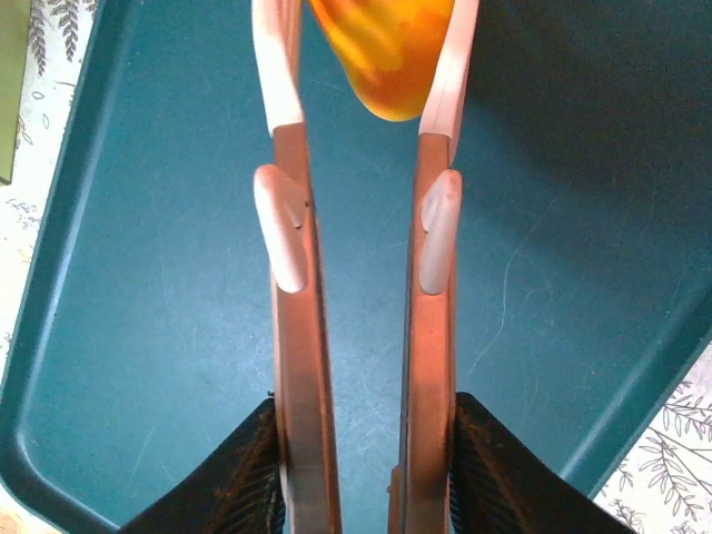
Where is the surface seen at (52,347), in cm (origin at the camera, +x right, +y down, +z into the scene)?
(-16.1, 4.0, 22.6)

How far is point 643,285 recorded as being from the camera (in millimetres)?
164

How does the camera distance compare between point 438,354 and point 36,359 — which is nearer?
point 438,354

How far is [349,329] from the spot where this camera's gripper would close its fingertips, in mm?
94

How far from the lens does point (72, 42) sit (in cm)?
19.7

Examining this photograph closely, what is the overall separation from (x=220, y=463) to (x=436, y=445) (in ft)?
0.124

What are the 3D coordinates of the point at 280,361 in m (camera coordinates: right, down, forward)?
(-0.014, 0.016, 0.079)

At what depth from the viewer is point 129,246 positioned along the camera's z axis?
205 mm

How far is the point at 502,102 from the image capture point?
0.162 metres

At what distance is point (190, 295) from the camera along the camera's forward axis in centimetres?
20.2

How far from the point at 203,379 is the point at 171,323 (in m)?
0.031

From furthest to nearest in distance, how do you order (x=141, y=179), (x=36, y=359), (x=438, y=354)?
1. (x=36, y=359)
2. (x=141, y=179)
3. (x=438, y=354)

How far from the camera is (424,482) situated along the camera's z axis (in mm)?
78

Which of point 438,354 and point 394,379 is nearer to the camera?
point 438,354

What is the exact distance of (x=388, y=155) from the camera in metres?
0.173

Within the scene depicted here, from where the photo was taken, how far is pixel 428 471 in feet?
0.257

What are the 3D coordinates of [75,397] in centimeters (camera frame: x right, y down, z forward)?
(-15.1, 6.8, 23.0)

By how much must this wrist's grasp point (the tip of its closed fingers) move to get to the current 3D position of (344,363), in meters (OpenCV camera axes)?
(-0.008, 0.009, 0.097)

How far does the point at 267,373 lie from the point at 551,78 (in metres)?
0.169

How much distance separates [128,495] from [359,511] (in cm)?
12.9

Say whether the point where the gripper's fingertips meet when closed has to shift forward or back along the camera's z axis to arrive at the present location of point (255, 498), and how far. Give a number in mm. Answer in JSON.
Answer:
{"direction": "back", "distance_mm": 31}

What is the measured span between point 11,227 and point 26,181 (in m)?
0.027

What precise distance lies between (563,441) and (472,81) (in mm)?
151

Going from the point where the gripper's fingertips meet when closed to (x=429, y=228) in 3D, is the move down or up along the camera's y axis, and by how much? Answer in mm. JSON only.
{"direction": "up", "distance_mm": 40}

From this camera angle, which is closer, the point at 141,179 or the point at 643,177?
the point at 643,177

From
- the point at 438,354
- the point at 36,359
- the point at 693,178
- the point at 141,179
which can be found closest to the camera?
the point at 438,354

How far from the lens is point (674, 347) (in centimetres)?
16.4
